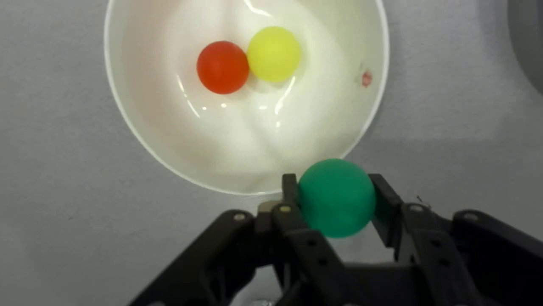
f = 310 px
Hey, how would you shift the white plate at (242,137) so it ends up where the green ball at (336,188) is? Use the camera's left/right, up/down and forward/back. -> 5.6 cm right, then 3.0 cm down, then 12.2 cm back
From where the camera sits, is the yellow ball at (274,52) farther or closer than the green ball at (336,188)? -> Farther
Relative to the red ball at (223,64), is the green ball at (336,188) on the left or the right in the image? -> Right
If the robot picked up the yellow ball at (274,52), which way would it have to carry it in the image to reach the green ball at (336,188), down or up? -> Down
